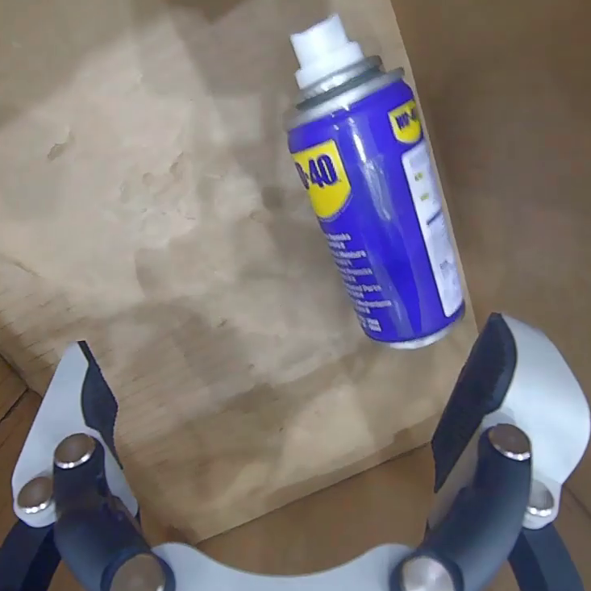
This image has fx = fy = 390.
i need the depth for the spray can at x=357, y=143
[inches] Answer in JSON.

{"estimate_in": 4.9}

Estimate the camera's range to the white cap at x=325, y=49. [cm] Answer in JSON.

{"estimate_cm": 12.0}

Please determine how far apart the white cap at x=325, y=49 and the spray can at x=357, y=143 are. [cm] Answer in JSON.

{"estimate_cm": 3.1}

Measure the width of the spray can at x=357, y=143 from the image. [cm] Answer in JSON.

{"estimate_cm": 4.4}

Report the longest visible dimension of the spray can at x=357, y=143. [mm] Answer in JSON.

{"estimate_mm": 120}

